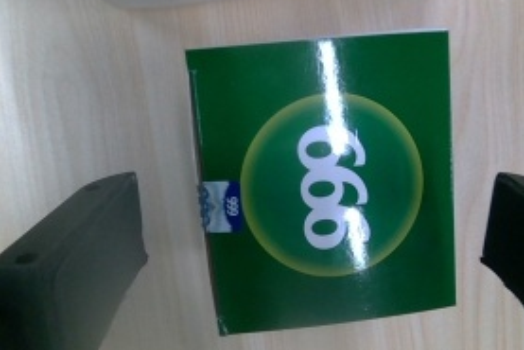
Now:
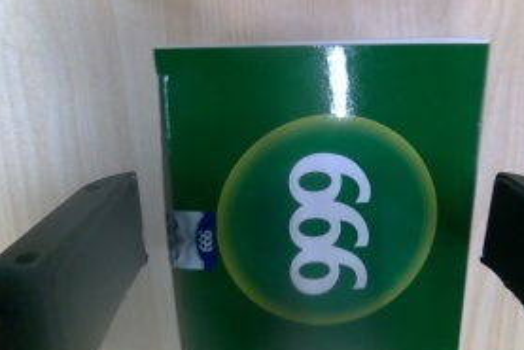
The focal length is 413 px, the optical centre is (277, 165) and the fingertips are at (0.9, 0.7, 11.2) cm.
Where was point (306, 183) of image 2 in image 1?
[312, 152]
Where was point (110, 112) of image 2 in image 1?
[135, 128]
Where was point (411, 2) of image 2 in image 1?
[389, 17]
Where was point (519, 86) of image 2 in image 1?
[491, 82]
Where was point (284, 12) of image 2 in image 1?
[281, 32]
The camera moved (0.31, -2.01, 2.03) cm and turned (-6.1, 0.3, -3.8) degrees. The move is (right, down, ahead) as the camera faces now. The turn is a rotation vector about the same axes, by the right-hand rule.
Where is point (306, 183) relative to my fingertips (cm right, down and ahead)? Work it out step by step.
In image 1: (312, 152)
Lens distortion: small
Corrected for the turn = (312, 152) rotated by (6.1, -0.3, 3.8) degrees = (312, 110)
Parallax in y = 110 - 183 = -73 px
Pixels from centre = 110 - 165 = -55 px
Depth = (focal length * move down - pixels from centre * move ahead) / parallax = (413 * (-2.01) - (-55) * 2.03) / (-73) = (-830.13 - (-111.65)) / (-73) = -718.48 / (-73) = 9.8 cm
Right of the camera = (x - centre x) * depth / focal length = (306 - 277) * 9.8 / 413 = 0.7 cm
Down from the camera = (y - centre y) * depth / focal length = (183 - 165) * 9.8 / 413 = 0.4 cm
Offset = (right, down, depth) - fingertips = (0.7, 0.4, 9.8) - (0.9, 0.7, 11.2) = (-0.2, -0.3, -1.4) cm
Would closing now pinch that exact spot? yes
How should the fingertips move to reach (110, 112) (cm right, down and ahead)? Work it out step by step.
In image 1: (135, 128)
Lens distortion: small
Corrected for the turn = (135, 128) rotated by (6.1, -0.3, 3.8) degrees = (134, 73)
Parallax in y = 73 - 112 = -39 px
Pixels from centre = 73 - 165 = -92 px
Depth = (focal length * move down - pixels from centre * move ahead) / parallax = (413 * (-2.01) - (-92) * 2.03) / (-39) = (-830.13 - (-186.76)) / (-39) = -643.37 / (-39) = 16.5 cm
Right of the camera = (x - centre x) * depth / focal length = (110 - 277) * 16.5 / 413 = -6.7 cm
Down from the camera = (y - centre y) * depth / focal length = (112 - 165) * 16.5 / 413 = -2.1 cm
Offset = (right, down, depth) - fingertips = (-6.7, -2.1, 16.5) - (0.9, 0.7, 11.2) = (-7.6, -2.8, 5.3) cm
Would closing now pinch that exact spot? no
